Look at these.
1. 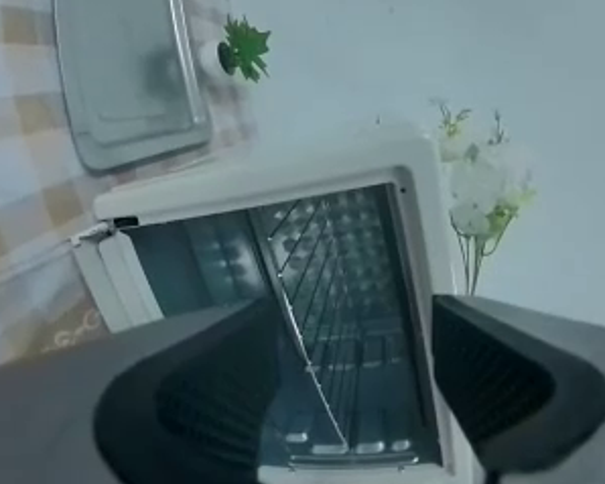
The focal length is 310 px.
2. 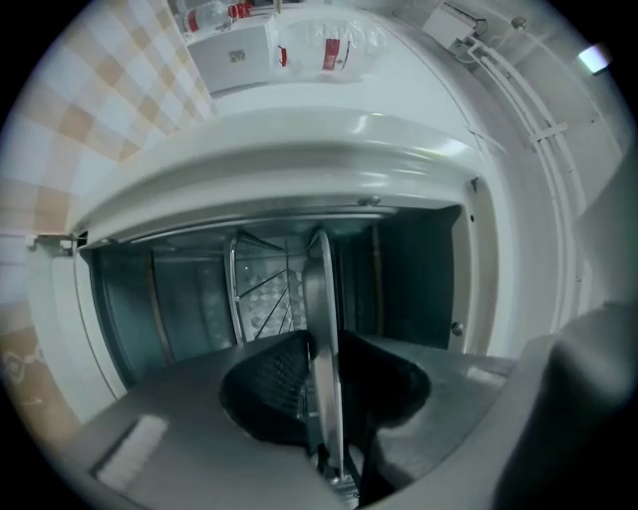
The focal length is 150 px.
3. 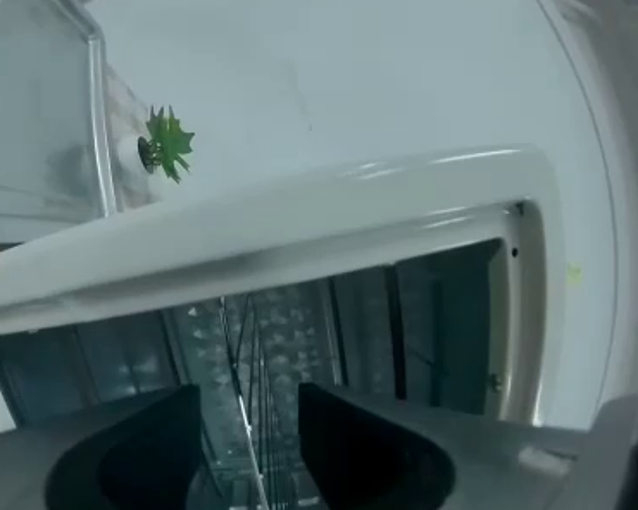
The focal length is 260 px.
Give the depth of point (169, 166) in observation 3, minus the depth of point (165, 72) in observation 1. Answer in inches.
-1.7 inches

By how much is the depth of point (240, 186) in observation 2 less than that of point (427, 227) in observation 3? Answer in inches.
1.0 inches

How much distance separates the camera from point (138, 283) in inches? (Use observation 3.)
2.1 inches

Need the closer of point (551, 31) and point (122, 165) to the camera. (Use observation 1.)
point (122, 165)

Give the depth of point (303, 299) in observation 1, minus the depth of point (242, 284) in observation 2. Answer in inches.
10.0 inches

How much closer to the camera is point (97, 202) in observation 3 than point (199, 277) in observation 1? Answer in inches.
5.7 inches

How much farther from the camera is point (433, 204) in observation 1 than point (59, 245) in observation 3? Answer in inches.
4.4 inches

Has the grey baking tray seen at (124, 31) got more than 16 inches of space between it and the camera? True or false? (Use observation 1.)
false

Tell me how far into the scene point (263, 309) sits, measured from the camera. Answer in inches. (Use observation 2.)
10.6 inches

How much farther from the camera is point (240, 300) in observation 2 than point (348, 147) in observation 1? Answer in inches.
4.2 inches

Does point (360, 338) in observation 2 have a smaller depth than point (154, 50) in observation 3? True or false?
true

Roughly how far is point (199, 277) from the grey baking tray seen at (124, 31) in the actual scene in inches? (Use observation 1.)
10.9 inches

